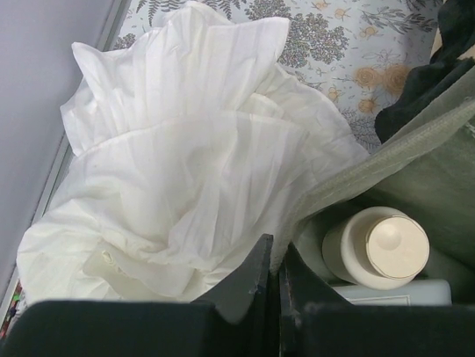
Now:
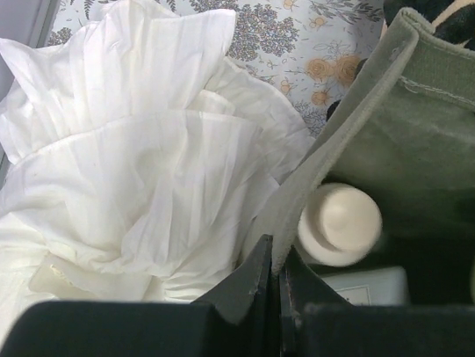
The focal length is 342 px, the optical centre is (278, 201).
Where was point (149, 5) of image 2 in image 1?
[208, 13]
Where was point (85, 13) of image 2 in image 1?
[149, 20]
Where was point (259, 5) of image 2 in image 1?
[311, 15]
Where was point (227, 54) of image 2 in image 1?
[278, 61]
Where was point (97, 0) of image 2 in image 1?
[160, 9]
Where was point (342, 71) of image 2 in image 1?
[391, 80]
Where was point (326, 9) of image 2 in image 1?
[377, 19]
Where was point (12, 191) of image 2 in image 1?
[74, 180]
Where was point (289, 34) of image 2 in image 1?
[339, 43]
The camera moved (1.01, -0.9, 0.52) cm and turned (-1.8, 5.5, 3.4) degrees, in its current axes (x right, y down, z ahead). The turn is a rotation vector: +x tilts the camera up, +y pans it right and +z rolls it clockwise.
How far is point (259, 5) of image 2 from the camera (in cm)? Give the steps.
Match in image 1: (311, 15)
Lens distortion: small
With the camera's turn undone = (311, 15) rotated by (1.8, -5.5, -3.4) degrees = (267, 1)
Disparity in x = 267 - 259 = 8 px, too small to triangulate
Depth by eye ~ 43.9 cm
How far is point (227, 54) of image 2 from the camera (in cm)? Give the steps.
Match in image 1: (278, 61)
Lens distortion: small
With the camera's turn undone = (278, 61) rotated by (1.8, -5.5, -3.4) degrees = (236, 49)
Disparity in x = 236 - 227 = 9 px, too small to triangulate
Depth by eye ~ 42.5 cm
